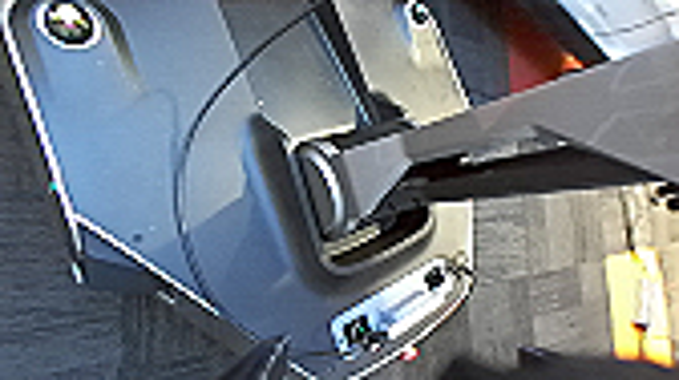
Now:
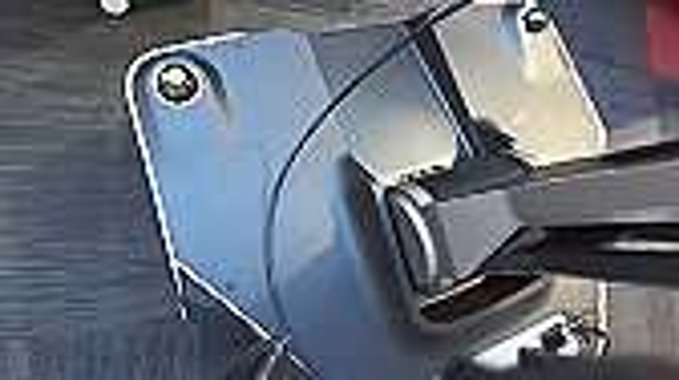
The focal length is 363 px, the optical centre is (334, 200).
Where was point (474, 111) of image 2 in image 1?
[372, 85]
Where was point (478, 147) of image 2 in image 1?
[375, 118]
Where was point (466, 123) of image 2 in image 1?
[365, 96]
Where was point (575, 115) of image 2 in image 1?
[450, 96]
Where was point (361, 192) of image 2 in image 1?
[273, 148]
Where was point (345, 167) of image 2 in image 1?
[256, 126]
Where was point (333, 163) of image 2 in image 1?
[244, 121]
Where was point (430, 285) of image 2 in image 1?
[337, 228]
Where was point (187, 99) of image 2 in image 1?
[82, 42]
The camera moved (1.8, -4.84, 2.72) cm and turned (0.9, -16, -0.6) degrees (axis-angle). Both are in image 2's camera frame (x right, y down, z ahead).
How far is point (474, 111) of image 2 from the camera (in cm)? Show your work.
Match in image 1: (372, 85)
Lens distortion: small
With the camera's turn undone = (372, 85) rotated by (-0.9, 16, 0.6) degrees = (481, 84)
Disparity in y = 84 - 111 = -27 px
Pixels from centre = 84 - 200 = -116 px
Depth = (focal length * move down - pixels from centre * move ahead) / disparity = (363 * (-4.84) - (-116) * 2.72) / (-27) = (-1756.92 - (-315.52)) / (-27) = -1441.4 / (-27) = 53.4 cm
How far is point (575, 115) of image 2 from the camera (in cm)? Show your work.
Match in image 1: (450, 96)
Lens distortion: small
With the camera's turn undone = (450, 96) rotated by (-0.9, 16, 0.6) degrees = (577, 90)
Disparity in y = 90 - 115 = -25 px
Pixels from centre = 90 - 200 = -110 px
Depth = (focal length * move down - pixels from centre * move ahead) / disparity = (363 * (-4.84) - (-110) * 2.72) / (-25) = (-1756.92 - (-299.2)) / (-25) = -1457.72 / (-25) = 58.3 cm
